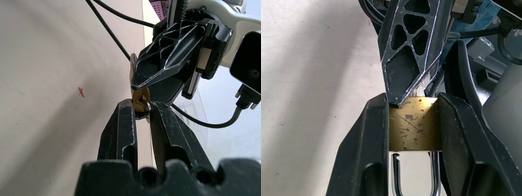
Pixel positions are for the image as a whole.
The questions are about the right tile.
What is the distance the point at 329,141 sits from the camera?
0.651ft

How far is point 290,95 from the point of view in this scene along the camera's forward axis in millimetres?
201

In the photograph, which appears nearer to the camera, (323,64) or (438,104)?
(438,104)

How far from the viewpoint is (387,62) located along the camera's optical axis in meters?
0.086

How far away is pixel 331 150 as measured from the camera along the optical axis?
0.641ft

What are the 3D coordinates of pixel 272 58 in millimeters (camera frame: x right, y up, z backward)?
(-117, 39, -210)

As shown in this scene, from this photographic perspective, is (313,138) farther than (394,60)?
Yes

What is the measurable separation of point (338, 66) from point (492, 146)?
0.685ft

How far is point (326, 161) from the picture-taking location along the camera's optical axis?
188 mm

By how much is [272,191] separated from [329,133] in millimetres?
63

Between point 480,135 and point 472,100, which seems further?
point 472,100

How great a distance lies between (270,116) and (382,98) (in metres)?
0.135

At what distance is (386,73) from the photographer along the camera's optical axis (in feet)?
0.282

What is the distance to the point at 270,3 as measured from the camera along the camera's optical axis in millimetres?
243

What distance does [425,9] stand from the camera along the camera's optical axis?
0.094 meters

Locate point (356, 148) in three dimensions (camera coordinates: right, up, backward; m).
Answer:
(-0.011, -0.015, -0.067)

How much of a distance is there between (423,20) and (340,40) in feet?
0.645
